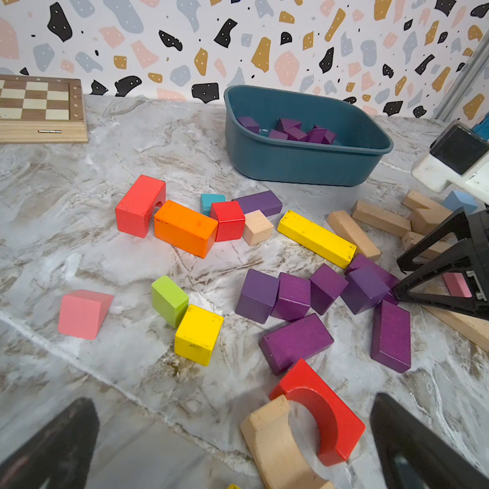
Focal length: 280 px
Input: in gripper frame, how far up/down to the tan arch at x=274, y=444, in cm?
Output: down by 9.4 centimetres
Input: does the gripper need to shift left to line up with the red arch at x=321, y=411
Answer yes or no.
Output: no
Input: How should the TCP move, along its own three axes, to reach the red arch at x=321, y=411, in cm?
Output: right by 6.1 centimetres, down by 9.1 centimetres, forward by 6.2 centimetres
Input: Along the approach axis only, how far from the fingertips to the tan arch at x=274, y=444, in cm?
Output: 4.3 centimetres
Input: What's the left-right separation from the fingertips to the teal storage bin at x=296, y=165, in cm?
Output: right by 8.4 centimetres
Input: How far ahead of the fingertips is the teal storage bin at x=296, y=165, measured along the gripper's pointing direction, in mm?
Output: 317 millimetres
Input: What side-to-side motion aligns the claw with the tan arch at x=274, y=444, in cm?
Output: right by 2.6 centimetres
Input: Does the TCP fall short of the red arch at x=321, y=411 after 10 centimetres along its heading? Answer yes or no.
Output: no
